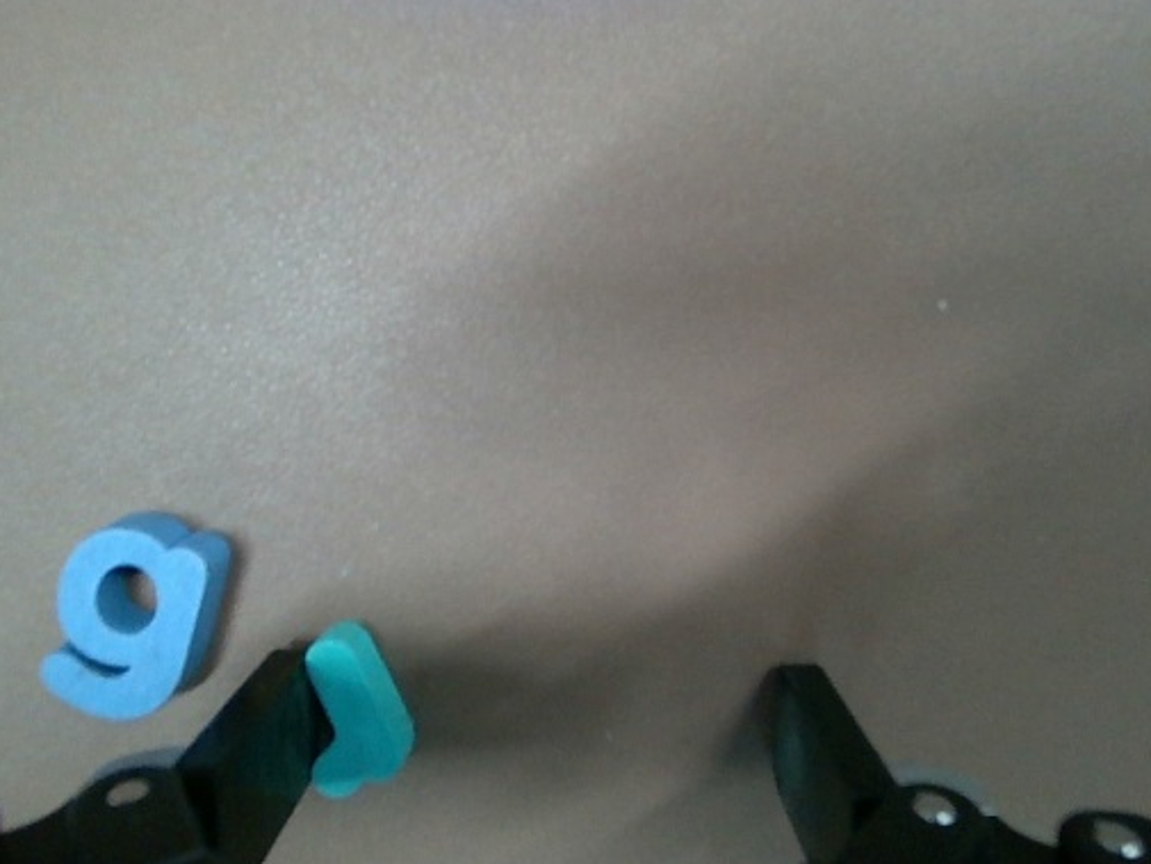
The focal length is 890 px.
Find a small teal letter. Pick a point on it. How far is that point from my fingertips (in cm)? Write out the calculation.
Where the fingertips would meet: pixel (553, 682), depth ~ 16.4 cm
Small teal letter: pixel (361, 707), depth ~ 14.3 cm
Forward = object depth - fingertip depth = 14.3 - 16.4 = -2.1 cm
Right of the fingertips ~ -3.0 cm
Down from the fingertips ~ -0.3 cm
Distance = sqrt(forward**2 + right**2 + down**2) = sqrt((-2.1)**2 + (-3.0)**2 + (-0.3)**2) = 3.7 cm
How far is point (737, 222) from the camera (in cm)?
13.8
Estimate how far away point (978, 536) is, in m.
0.140
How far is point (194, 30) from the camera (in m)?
0.140
